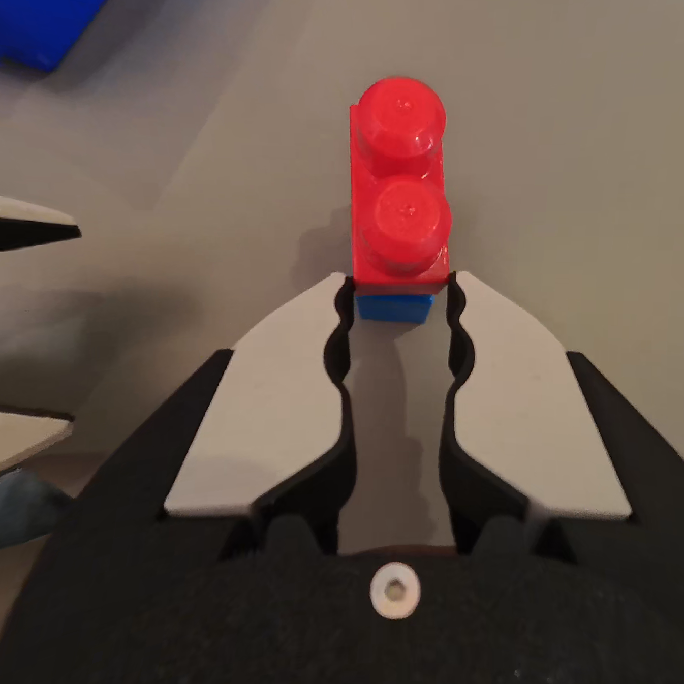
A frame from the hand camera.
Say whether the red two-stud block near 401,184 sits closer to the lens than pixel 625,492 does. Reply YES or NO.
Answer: NO
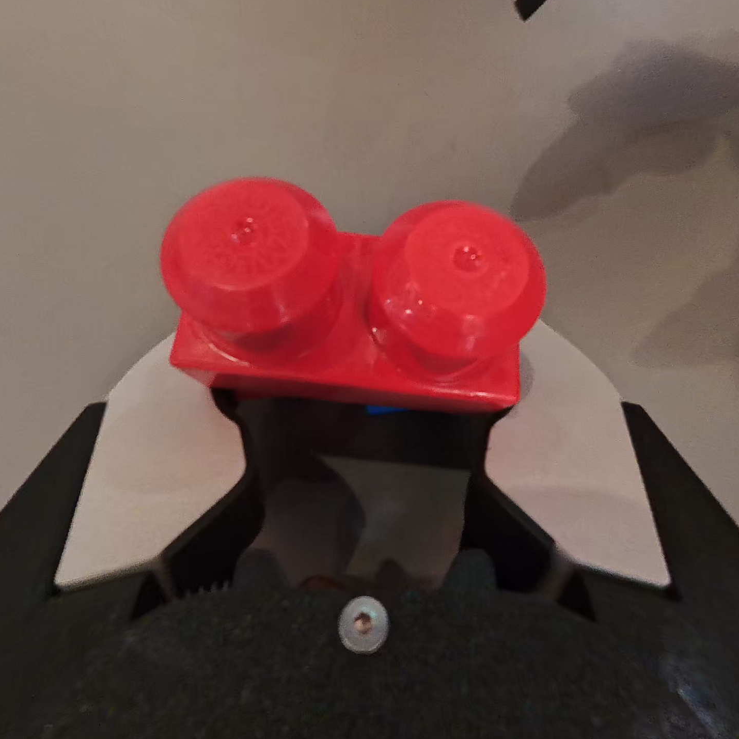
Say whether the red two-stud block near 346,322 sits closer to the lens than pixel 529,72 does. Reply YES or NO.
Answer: YES
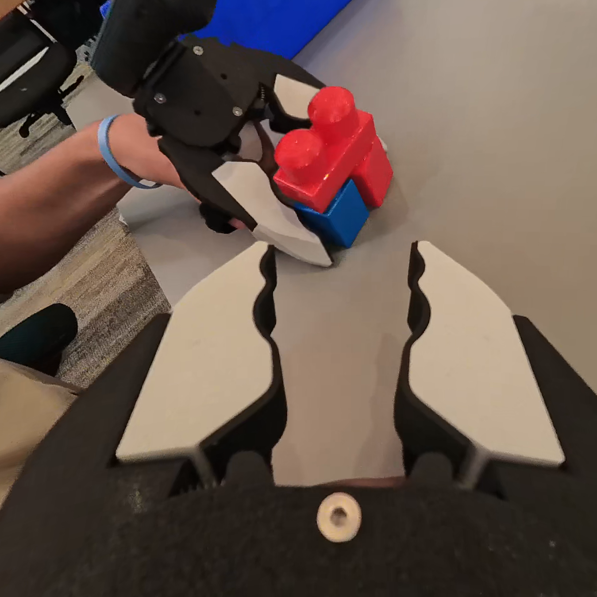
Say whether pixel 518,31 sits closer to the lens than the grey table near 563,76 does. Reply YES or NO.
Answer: NO
